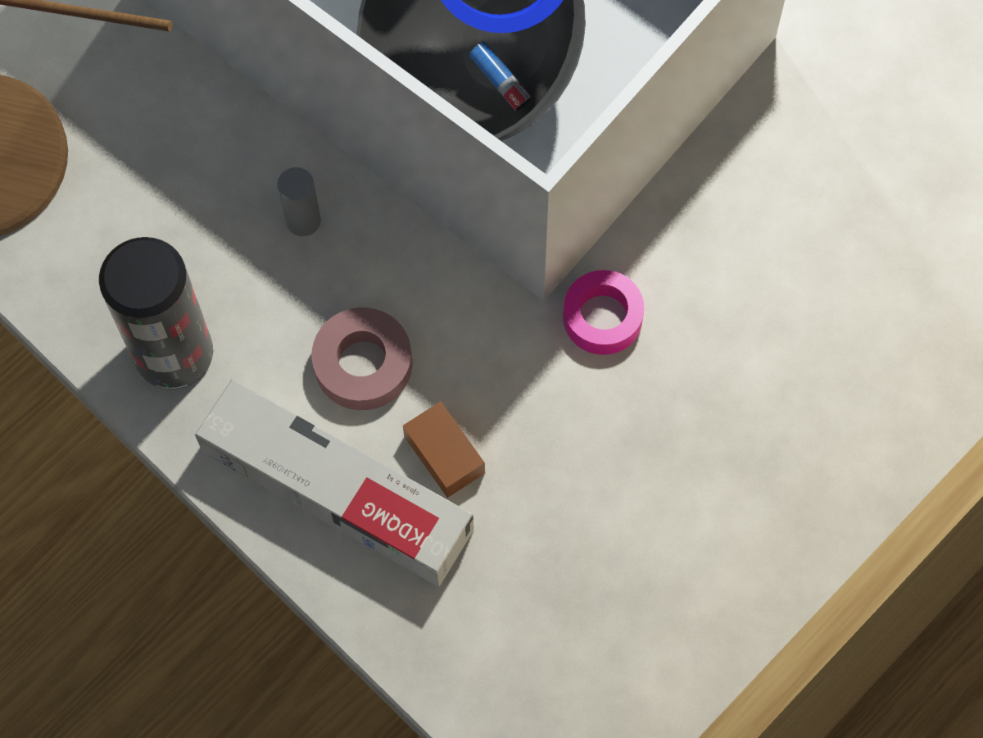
Query: So how far is the battery near (x=500, y=75) from the cylinder near (x=299, y=201), in metres?
Result: 0.16 m
Query: Depth reading at the battery near (x=500, y=75), in metres?
Result: 1.40 m
Query: How far away from the viewer does the cylinder near (x=299, y=201) sit, in metres?
Result: 1.37 m
Query: The surface at (x=147, y=571) is how far from the surface at (x=79, y=420), in metres?
Result: 0.18 m
Query: Could you tell me how far apart the surface at (x=582, y=294) and the surface at (x=270, y=14) really are, in metres?
Result: 0.27 m
